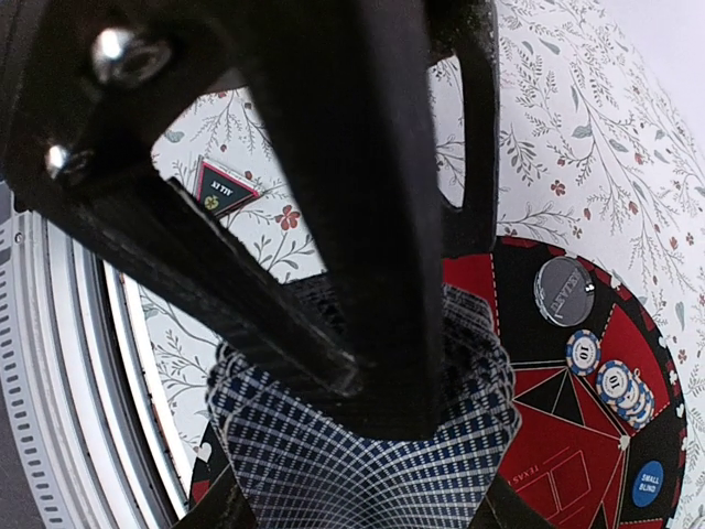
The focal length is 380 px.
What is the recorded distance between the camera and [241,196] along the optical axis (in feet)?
0.94

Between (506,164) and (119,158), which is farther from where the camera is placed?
(506,164)

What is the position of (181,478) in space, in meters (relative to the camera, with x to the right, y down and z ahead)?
(-0.131, 0.164, 0.231)

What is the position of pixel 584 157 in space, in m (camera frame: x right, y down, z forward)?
(0.239, -0.109, 0.329)

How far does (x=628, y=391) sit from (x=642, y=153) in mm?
277

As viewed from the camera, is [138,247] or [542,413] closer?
[138,247]

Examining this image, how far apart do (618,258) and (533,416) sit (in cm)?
17.6

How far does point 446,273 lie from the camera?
0.930 ft

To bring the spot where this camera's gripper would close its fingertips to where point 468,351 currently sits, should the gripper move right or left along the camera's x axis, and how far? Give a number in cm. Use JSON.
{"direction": "right", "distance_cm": 1.8}

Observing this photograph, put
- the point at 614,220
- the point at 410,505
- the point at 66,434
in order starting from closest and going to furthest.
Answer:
the point at 410,505 < the point at 66,434 < the point at 614,220

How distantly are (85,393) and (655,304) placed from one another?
1.751 ft

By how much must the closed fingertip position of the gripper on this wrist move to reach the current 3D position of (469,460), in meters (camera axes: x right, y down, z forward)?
(0.018, -0.018, -0.037)

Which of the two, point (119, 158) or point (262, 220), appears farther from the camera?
point (262, 220)

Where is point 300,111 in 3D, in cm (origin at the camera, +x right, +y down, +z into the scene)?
(-0.4, -1.2, 2.9)

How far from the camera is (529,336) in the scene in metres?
0.28

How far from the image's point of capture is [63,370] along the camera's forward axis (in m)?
0.24

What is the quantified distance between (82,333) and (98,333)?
0.67 inches

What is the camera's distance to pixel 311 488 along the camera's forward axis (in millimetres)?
63

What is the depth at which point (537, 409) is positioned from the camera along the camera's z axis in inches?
10.33

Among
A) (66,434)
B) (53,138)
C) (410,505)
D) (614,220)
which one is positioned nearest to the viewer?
(53,138)

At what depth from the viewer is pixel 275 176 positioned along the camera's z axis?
0.29 meters

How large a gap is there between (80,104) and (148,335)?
0.868ft

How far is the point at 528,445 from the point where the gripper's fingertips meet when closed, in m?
0.23

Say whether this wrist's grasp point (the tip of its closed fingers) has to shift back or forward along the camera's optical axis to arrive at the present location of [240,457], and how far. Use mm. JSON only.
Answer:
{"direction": "back", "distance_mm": 38}

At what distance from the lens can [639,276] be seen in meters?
0.30

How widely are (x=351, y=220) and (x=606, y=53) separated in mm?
572

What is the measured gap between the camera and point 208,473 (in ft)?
0.76
